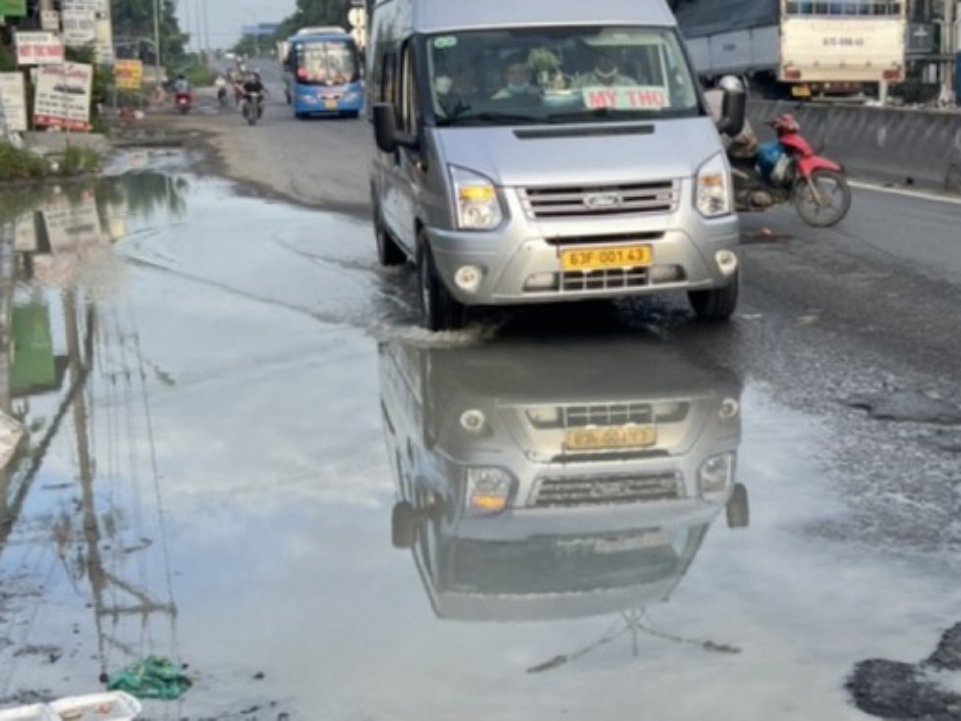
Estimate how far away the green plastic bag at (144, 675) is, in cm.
438.7
